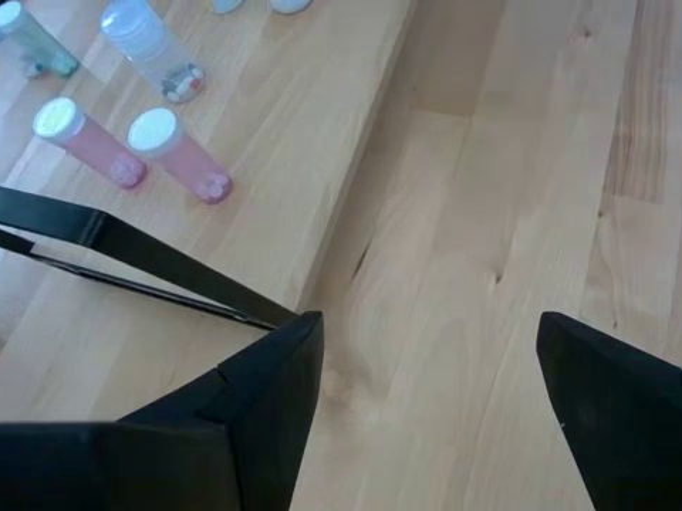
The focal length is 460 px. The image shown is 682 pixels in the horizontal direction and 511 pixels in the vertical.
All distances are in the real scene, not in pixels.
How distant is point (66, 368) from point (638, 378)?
1.192 feet

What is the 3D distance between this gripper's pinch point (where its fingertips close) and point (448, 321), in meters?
0.171

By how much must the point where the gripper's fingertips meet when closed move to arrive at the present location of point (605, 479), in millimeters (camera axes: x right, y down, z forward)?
(24, 19, -34)

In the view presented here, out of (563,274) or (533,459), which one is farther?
(563,274)

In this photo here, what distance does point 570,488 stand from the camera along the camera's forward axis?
0.729 ft

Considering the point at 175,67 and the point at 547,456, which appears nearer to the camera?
the point at 547,456

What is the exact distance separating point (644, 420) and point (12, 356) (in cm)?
40.6

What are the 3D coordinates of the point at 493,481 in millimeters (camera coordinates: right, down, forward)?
(81, 120, 234)

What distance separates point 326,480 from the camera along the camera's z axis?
0.848 feet

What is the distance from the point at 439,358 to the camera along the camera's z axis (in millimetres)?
265

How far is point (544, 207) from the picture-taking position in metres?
0.280

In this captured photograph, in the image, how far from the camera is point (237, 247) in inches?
11.02

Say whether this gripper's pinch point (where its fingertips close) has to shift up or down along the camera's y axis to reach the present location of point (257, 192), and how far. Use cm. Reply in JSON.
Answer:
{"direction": "up", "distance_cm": 5.9}

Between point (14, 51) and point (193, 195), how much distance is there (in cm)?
27.5

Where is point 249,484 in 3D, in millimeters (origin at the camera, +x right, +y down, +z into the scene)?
(-13, 34, 68)

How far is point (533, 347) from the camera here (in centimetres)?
25.2

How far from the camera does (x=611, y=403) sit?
72 millimetres

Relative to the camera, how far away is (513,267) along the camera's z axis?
272 millimetres

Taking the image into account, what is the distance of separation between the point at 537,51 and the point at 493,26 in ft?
0.140

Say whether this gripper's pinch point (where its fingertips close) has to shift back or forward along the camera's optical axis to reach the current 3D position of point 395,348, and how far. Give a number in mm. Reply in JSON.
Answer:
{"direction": "forward", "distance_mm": 167}

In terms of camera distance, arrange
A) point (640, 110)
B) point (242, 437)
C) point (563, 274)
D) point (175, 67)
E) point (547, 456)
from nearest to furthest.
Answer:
point (242, 437)
point (547, 456)
point (563, 274)
point (640, 110)
point (175, 67)

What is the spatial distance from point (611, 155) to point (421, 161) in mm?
124

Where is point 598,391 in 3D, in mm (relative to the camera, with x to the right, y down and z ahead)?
(45, 24, 75)

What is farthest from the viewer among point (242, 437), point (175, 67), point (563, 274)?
point (175, 67)

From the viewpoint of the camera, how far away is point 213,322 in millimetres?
316

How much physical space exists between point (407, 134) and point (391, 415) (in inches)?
7.59

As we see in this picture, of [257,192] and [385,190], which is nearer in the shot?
[257,192]
